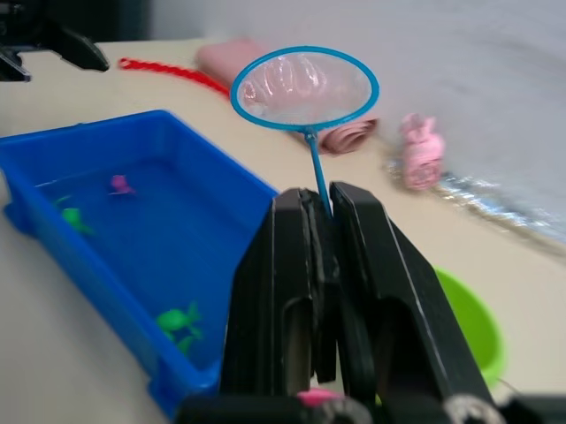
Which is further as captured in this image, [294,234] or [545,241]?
[545,241]

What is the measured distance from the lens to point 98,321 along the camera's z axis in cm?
28.4

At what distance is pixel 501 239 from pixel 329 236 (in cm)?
61.8

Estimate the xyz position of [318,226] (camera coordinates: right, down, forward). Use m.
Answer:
(0.007, 0.004, 0.073)

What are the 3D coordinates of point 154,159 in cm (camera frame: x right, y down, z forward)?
(-15.8, -6.0, 42.4)

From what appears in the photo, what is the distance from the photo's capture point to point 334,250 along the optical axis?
6.9 centimetres

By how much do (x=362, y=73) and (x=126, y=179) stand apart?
0.311 meters

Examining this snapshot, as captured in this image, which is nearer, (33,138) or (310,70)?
(310,70)

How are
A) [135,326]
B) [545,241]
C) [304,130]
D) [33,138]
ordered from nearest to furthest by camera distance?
[304,130]
[135,326]
[33,138]
[545,241]

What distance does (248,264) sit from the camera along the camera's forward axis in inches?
2.59

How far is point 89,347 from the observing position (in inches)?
10.58

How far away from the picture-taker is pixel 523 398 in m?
0.058

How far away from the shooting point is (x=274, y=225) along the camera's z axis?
6.9cm

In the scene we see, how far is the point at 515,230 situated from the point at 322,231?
64.8cm

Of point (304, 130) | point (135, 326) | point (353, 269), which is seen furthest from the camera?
point (135, 326)

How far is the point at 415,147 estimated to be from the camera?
0.601 m

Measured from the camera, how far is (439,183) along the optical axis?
63.5 cm

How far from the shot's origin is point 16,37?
0.929 ft

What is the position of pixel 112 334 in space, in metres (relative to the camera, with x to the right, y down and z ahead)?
(-0.138, 0.102, 0.279)

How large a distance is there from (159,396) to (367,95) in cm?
23.9

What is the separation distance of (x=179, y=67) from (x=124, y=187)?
1.581 ft

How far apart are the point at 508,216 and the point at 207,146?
534 mm

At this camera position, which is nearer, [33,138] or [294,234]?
[294,234]
